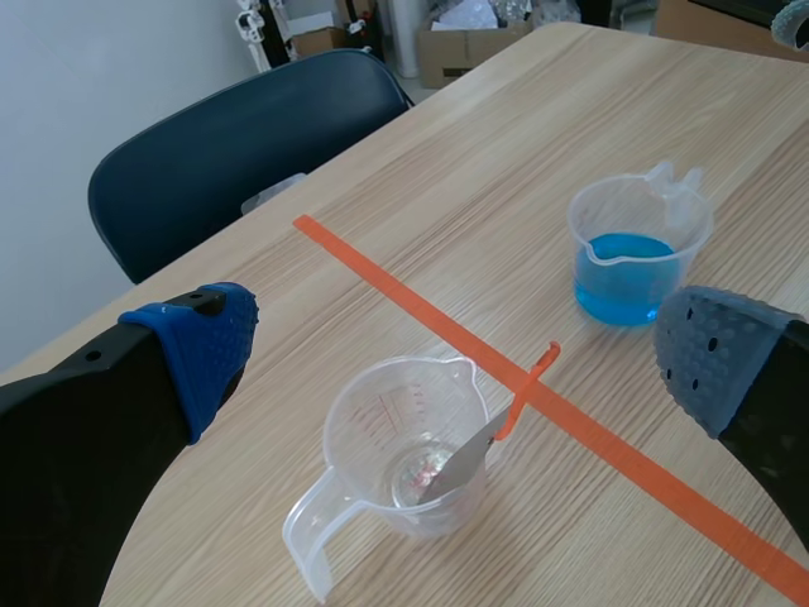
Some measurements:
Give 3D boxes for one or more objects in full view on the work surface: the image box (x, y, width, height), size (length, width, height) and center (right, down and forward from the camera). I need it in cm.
clear plastic measuring cup: [568, 162, 145, 163], [12.6, 9.4, 8.6], [18.0, -5.2, 39.1] cm

